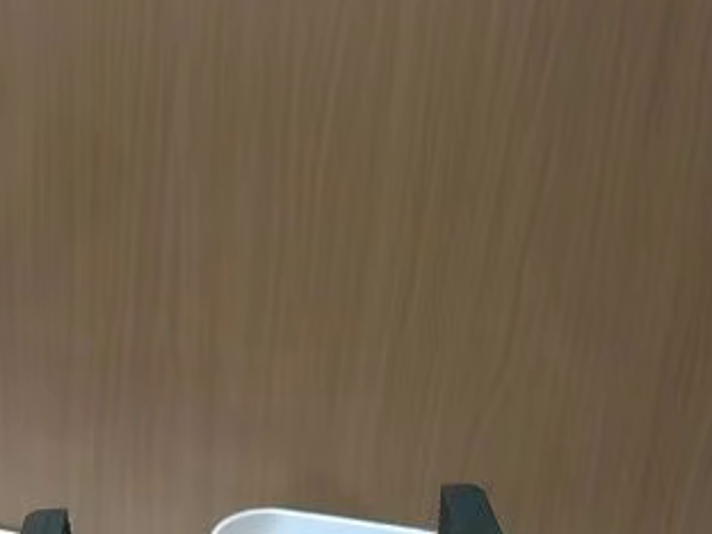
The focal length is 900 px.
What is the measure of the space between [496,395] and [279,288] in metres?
0.13

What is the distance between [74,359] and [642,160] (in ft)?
1.06

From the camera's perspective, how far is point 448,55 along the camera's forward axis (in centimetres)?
42.6

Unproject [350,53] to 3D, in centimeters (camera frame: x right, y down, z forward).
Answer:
(-0.3, -10.3, 43.3)

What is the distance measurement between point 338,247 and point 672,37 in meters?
0.18

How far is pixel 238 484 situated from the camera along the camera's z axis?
52.9 cm

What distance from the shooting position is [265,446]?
0.52 meters

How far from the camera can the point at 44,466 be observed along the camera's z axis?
544mm

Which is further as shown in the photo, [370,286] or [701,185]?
[370,286]

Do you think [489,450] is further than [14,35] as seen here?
Yes

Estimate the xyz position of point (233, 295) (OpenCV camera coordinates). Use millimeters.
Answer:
(-67, 15, 486)

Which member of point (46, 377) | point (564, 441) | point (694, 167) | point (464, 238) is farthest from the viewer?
point (46, 377)

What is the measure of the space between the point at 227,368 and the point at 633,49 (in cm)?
26.3

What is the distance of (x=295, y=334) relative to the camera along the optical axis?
489 mm

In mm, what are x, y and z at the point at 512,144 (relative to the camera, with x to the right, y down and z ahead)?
(73, -58, 436)

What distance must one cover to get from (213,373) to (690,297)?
9.76 inches

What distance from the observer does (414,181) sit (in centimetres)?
45.0

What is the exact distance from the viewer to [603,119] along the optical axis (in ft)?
1.40

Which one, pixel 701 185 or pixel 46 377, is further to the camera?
pixel 46 377

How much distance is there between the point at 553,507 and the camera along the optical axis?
0.50 meters

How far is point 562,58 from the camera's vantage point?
419 mm

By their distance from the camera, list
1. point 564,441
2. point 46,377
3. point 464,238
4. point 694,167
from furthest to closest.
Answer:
point 46,377
point 564,441
point 464,238
point 694,167

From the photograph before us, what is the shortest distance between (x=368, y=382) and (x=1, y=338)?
0.720ft
